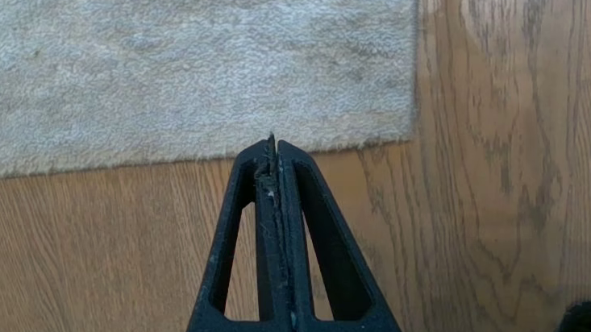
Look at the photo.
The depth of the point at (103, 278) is 521mm.
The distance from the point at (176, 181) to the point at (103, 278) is 134mm.
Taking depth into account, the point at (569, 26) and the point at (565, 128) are 94mm apart.
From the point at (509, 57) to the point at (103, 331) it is 492mm.
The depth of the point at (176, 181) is 504mm.
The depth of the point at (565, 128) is 527mm.
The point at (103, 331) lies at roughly 536mm from the camera.
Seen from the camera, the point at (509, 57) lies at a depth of 506mm.
